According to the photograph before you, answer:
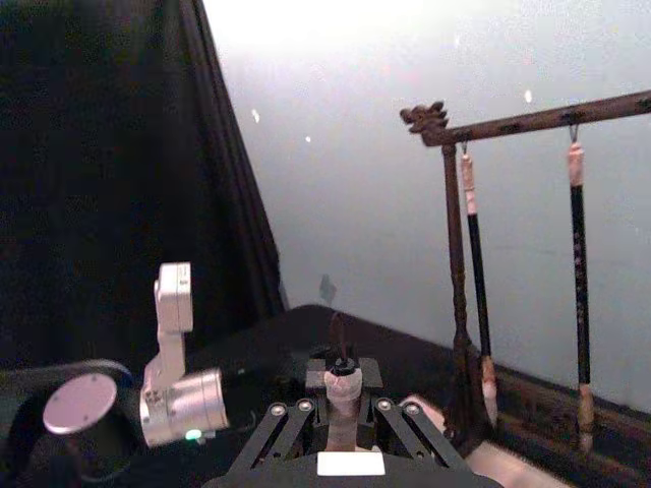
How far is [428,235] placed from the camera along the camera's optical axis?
0.614m

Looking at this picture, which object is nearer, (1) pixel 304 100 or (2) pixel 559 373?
(2) pixel 559 373

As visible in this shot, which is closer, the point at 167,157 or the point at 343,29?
the point at 343,29

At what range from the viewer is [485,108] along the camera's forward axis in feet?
1.573

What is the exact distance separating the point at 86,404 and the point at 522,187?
1.652 ft

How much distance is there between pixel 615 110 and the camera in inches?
9.56

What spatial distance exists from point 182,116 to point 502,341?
0.797 metres

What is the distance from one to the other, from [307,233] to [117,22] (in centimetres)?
58.6

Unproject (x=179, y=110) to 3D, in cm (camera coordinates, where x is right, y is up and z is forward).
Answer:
(-32.6, 30.5, 90.4)

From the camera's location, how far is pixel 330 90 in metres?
0.685

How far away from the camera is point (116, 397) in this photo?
1.141 ft

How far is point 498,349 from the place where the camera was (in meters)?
0.570

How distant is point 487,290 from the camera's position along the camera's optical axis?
560mm

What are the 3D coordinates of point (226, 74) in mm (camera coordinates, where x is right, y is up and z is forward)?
(-230, 402, 943)

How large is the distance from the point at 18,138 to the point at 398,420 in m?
0.880

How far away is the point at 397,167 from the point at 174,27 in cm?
63.5

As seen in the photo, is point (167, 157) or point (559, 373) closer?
point (559, 373)

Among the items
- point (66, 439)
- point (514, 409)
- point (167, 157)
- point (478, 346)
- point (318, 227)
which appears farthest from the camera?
point (167, 157)

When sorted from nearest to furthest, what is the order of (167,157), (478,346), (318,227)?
(478,346) → (318,227) → (167,157)

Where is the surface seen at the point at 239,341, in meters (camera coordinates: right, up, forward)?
(-0.172, -0.199, 0.822)

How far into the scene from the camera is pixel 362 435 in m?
0.134

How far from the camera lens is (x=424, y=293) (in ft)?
2.161

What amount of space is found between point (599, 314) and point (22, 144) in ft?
3.126
